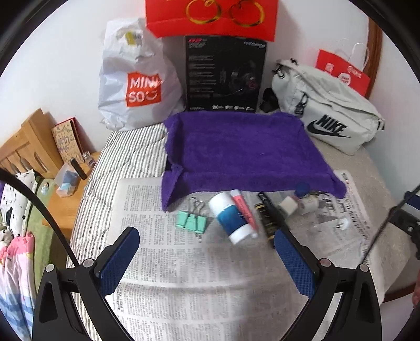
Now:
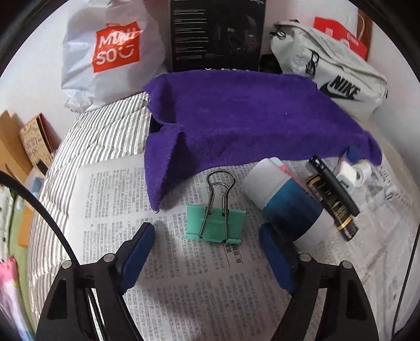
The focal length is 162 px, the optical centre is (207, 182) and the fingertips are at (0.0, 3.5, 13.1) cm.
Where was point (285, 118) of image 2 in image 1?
[260, 158]
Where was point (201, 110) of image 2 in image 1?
[201, 149]
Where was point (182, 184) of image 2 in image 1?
[180, 199]
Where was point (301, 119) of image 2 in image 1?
[274, 158]
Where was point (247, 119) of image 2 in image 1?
[230, 159]
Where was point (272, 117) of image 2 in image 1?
[250, 157]
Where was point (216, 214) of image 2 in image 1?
[192, 217]
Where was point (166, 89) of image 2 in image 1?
[179, 127]
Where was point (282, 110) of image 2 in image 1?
[261, 150]
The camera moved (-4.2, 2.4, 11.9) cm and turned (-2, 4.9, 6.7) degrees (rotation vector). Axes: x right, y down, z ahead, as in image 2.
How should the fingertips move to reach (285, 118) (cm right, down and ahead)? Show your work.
Match in image 1: (260, 158)
Lens distortion: too large to triangulate
Depth by eye ≈ 20.7 cm
Right of the camera ≈ 11.7 cm
Down from the camera ≈ -9.4 cm
Offset = (right, down, depth) - fingertips = (11.7, -9.4, 20.7) - (0.0, 3.5, 13.1) = (11.7, -12.9, 7.6) cm
Between the fingers? no
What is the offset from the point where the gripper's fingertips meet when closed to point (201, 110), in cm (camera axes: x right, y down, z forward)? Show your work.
Match in image 1: (201, 149)
Lens distortion: too large to triangulate
Depth by eye ≈ 21.1 cm
Right of the camera ≈ -0.8 cm
Down from the camera ≈ -10.1 cm
Offset = (right, down, depth) - fingertips = (-0.8, -10.1, 21.1) - (0.0, 3.5, 13.1) = (-0.8, -13.6, 8.0) cm
Between the fingers? no
